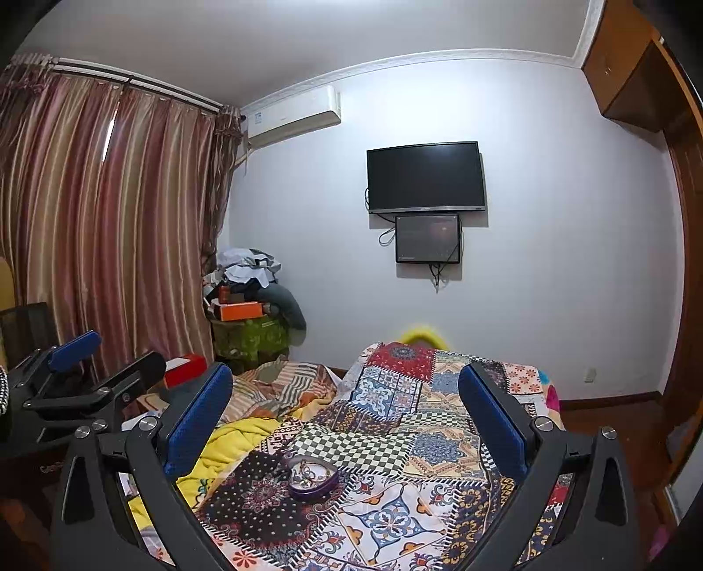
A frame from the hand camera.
> Pick the farther one: point [246, 102] or point [563, 291]. Format: JSON
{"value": "point [246, 102]"}
> Pick the farther one: point [517, 349] or point [183, 197]. Format: JSON
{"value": "point [183, 197]"}
> Pick the farther one: point [215, 489] or point [386, 197]. Format: JSON
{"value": "point [386, 197]"}
> Now find how far point [246, 102] is from point [215, 489]. (Unit: centimetres) Format: JSON
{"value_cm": 278}
> Work out how far point [206, 328] is from the camera's viewpoint. (Unit: centimetres) Format: JSON
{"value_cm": 182}
> How distant is point [517, 349] from point [386, 197]? (Unit: centimetres) Format: JSON
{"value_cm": 127}
> Let me check the distance from point [206, 328] to point [563, 291]. (Unit: centimetres) Format: JSON
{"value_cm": 243}
